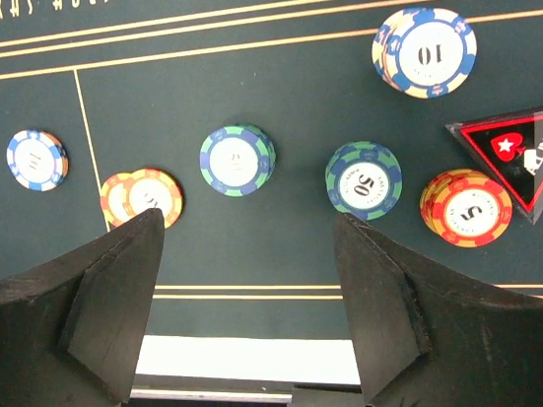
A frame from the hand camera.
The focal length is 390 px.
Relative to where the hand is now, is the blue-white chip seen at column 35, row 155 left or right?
Left!
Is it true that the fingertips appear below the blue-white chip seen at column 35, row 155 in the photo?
Yes.
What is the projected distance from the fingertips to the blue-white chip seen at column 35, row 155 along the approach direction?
It's 8.4 cm.
